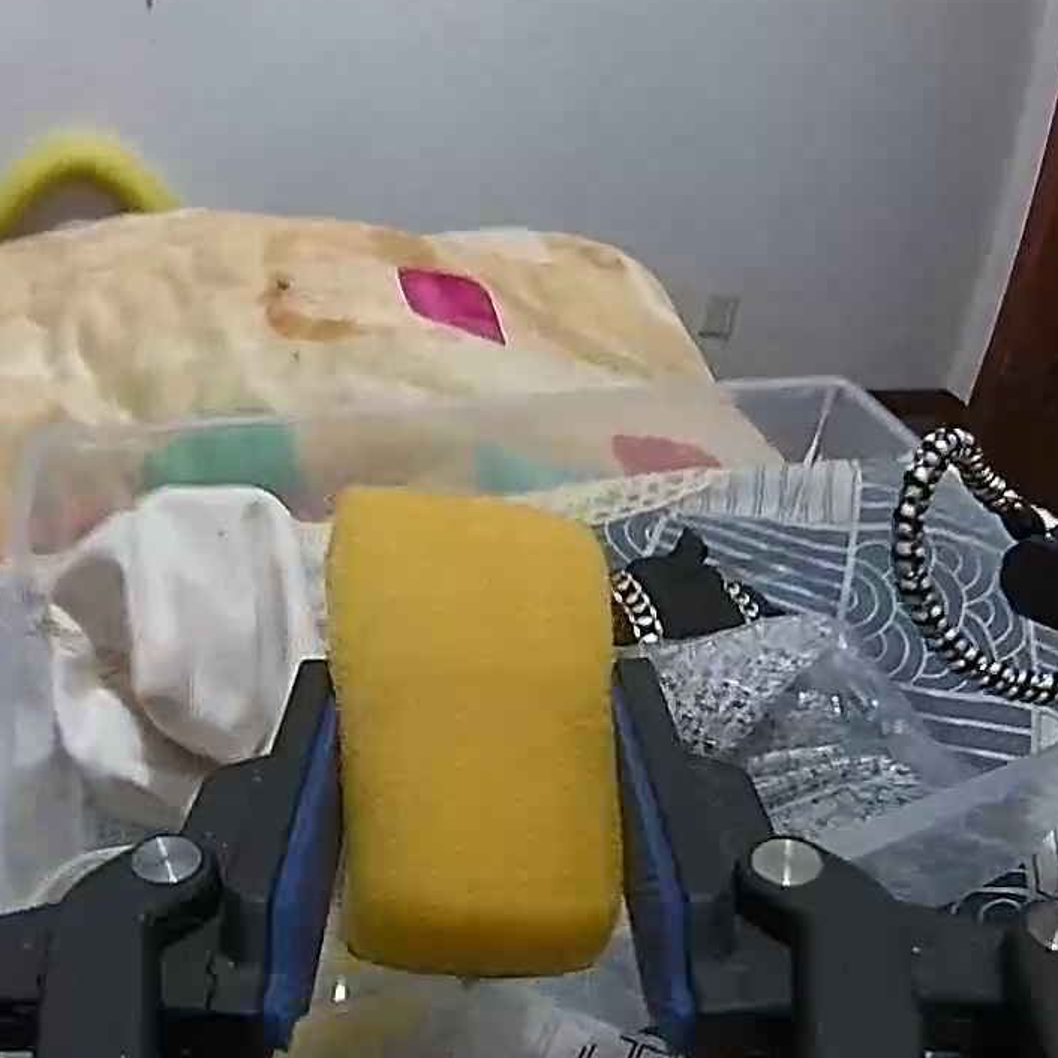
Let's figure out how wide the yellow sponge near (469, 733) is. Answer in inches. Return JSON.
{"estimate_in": 1.3}
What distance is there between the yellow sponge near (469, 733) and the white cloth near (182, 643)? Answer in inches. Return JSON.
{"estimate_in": 3.0}
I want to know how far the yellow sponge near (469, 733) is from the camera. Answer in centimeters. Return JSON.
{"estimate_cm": 10.4}
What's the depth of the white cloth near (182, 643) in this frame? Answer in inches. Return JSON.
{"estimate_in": 6.3}
